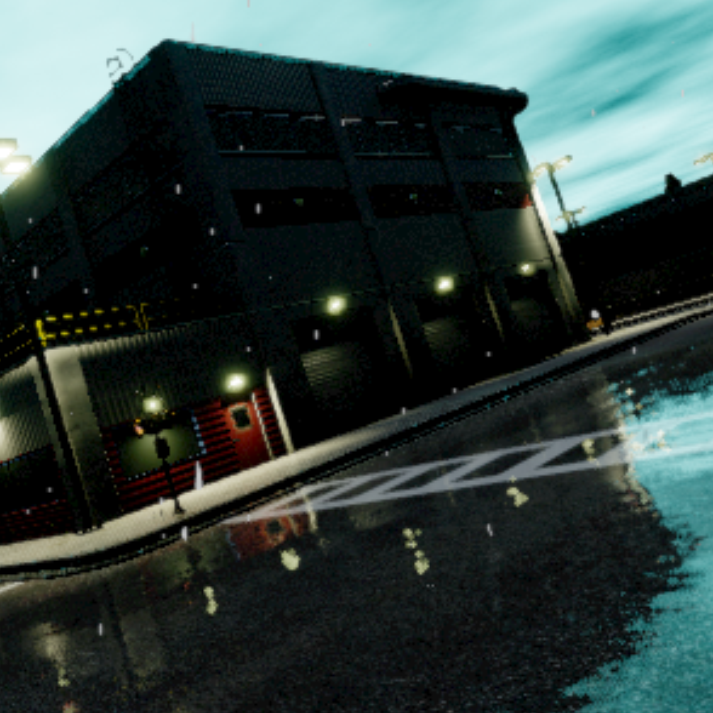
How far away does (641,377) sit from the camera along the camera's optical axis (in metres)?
20.8

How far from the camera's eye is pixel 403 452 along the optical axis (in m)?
19.0

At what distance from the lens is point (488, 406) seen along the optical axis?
24.5 metres

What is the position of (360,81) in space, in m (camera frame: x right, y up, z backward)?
(-0.11, 12.39, -35.51)

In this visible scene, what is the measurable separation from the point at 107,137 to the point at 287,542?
22.8 m

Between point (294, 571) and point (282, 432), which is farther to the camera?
point (282, 432)

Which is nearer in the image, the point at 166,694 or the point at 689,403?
the point at 166,694

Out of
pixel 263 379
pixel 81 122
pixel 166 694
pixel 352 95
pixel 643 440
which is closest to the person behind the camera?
pixel 166 694

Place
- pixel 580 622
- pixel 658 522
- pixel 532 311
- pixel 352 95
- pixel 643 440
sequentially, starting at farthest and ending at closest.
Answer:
pixel 532 311 → pixel 352 95 → pixel 643 440 → pixel 658 522 → pixel 580 622

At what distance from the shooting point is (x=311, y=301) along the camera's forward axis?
93.6 feet

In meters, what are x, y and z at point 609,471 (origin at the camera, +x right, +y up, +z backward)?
(2.91, -1.38, -10.23)

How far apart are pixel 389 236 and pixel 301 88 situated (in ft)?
23.4

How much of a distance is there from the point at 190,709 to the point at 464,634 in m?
2.05

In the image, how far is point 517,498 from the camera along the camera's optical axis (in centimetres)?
1009

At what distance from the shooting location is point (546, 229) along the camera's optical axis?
45386 millimetres

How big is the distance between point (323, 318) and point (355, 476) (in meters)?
13.6

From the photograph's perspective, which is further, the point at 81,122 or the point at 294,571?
the point at 81,122

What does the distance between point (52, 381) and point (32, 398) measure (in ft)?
8.45

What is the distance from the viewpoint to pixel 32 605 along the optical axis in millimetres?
11764

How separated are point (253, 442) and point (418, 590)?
59.7 ft

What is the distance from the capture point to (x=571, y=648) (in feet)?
16.8

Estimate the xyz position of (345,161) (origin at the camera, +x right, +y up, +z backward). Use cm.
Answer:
(-69, 810, -3257)

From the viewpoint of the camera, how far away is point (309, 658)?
607 cm
